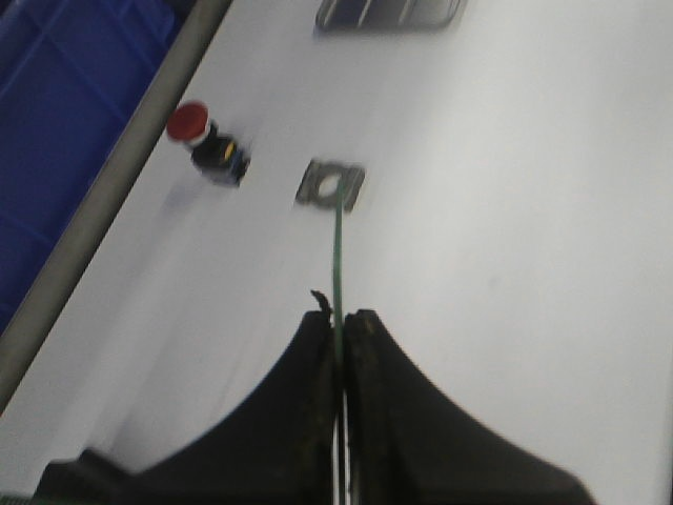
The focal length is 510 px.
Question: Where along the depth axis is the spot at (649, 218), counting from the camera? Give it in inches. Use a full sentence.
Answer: From where the picture was taken, the spot at (649, 218) is about 13.0 inches away.

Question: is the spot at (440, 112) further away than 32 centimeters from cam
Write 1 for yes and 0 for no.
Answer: 1

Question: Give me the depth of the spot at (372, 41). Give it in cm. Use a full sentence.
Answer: Relative to the camera, the spot at (372, 41) sits at a depth of 50.4 centimeters.

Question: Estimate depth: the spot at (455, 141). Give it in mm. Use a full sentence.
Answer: In this image, the depth of the spot at (455, 141) is roughly 414 millimeters.

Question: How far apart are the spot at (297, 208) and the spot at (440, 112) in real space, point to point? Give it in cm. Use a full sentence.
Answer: A string stretched from the spot at (297, 208) to the spot at (440, 112) would measure 14.6 centimeters.

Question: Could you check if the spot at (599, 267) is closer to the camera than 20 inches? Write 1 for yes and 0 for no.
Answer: 1

